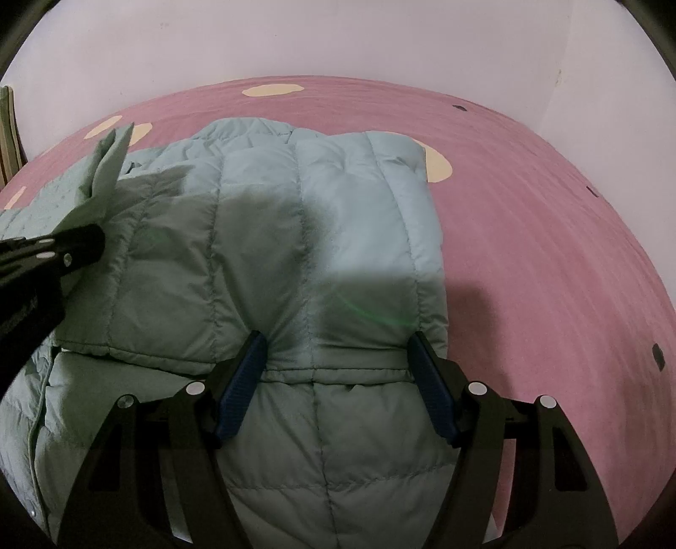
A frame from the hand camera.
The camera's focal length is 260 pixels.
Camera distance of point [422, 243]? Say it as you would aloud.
One hundred twenty-three millimetres

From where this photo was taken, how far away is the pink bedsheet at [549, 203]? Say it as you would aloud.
Two hundred thirty-six millimetres

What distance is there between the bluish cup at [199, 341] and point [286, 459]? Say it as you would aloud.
No bluish cup visible

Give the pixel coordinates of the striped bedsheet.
Striped bedsheet not found

